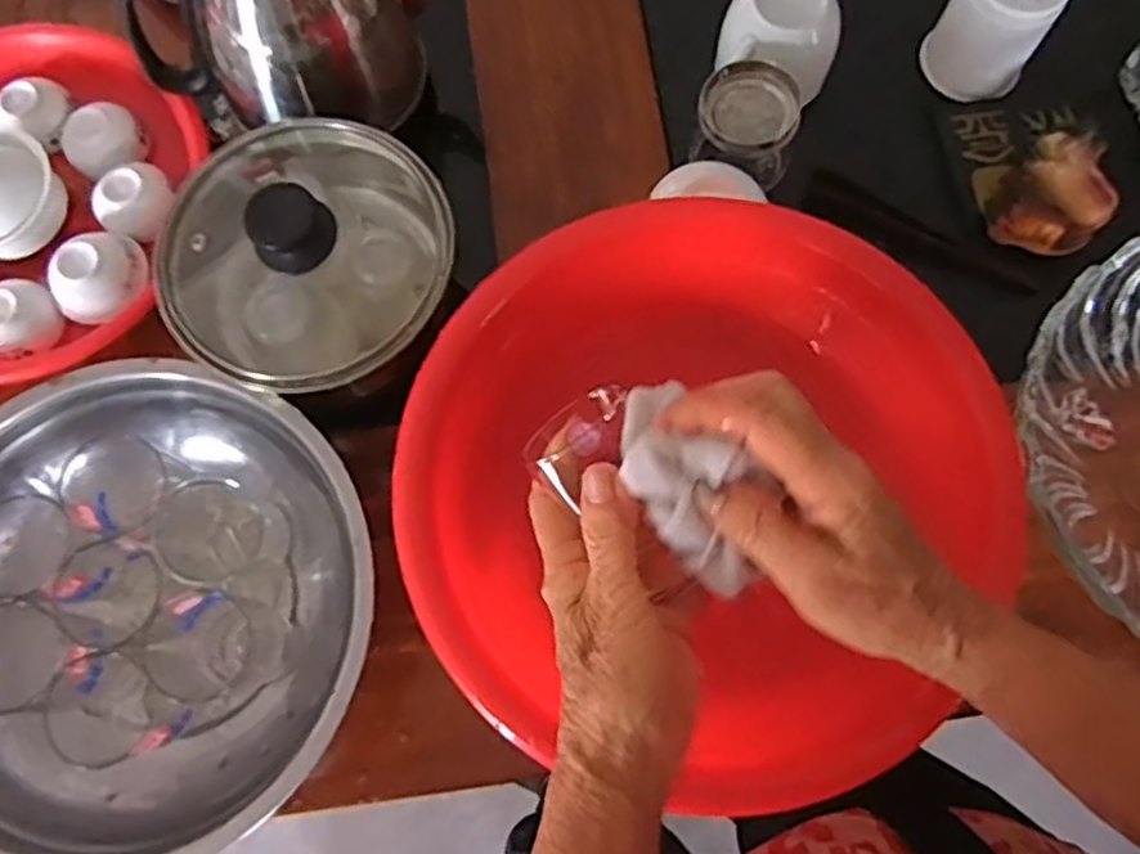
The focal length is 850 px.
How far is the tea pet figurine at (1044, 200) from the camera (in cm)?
54.0
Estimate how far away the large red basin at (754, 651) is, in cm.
46.6
